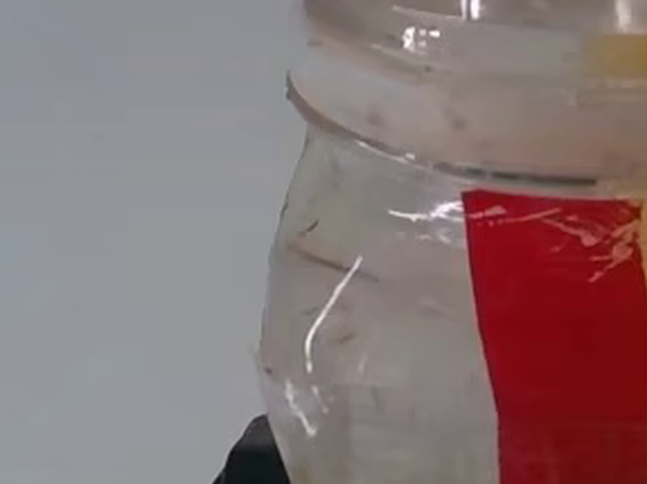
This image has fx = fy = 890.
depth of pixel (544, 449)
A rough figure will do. ~2 in
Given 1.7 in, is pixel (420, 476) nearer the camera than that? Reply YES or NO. NO
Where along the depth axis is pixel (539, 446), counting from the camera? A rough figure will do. ~2 in
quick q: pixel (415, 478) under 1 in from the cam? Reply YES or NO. NO
